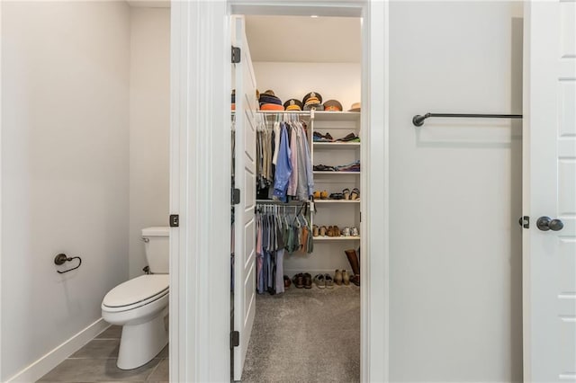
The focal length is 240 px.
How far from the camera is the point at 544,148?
3.49 feet

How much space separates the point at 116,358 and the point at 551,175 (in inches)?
102

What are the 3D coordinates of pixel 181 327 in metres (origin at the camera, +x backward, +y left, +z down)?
(-1.05, 0.46, 0.59)

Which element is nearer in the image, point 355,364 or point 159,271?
point 355,364

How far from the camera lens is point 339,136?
2988 mm

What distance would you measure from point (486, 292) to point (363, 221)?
2.25 feet

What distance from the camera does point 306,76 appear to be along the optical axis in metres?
2.97

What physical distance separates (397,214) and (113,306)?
1.60m

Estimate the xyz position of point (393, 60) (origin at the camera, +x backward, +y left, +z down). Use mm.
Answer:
(-1142, -499, -617)

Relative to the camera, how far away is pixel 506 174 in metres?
1.17

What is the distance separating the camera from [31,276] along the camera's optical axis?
1.38 metres

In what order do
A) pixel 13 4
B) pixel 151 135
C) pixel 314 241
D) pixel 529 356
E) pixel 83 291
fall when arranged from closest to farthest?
pixel 529 356
pixel 13 4
pixel 83 291
pixel 151 135
pixel 314 241

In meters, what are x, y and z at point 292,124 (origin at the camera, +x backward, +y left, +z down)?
(-2.54, -0.05, -0.70)

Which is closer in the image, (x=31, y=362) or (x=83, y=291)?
(x=31, y=362)

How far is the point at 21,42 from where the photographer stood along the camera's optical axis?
1.33 m

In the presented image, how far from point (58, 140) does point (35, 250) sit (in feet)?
2.27

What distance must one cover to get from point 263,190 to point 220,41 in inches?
63.8

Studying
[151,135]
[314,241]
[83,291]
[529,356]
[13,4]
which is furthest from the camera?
[314,241]

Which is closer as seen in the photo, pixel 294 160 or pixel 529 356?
pixel 529 356

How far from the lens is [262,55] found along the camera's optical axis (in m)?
2.79

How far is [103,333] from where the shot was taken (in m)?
1.86

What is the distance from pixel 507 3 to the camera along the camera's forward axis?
45.7 inches

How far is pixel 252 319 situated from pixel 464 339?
134 cm
